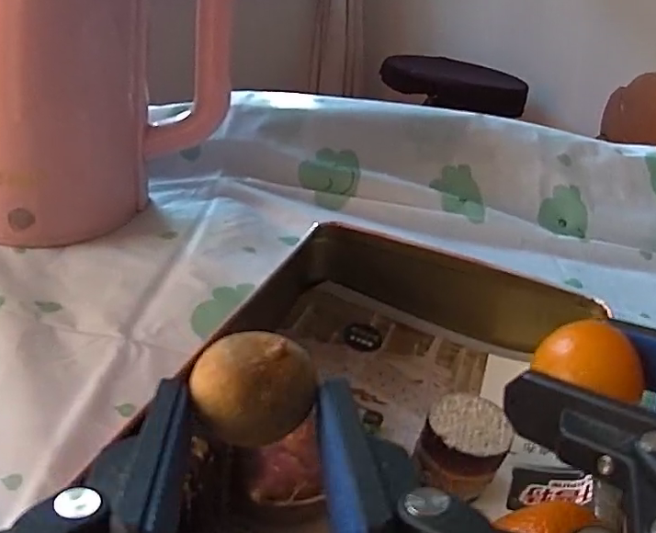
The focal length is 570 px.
> Depth to the point at (530,430), please. Use meters.
0.13 m
> is the camera less than 1 m away from the point at (353,3)
(Y/N)
N
> How far from the camera would you say the point at (226,384) is? Use meters.
0.11 m
> Determine the distance from the point at (226,384) to the point at (454,85). Use meters.
2.03 m
> The point at (642,5) vs the point at (17,107): is the first one nearer the camera? (Y/N)
N
> What's the camera depth reading for the point at (454,85)? Use meters.
1.96 m
> how far between the point at (530,430) and the point at (501,108)
Use meters.
2.07 m
> From the camera, how far is the point at (501,108)? Use meters.
2.00 m
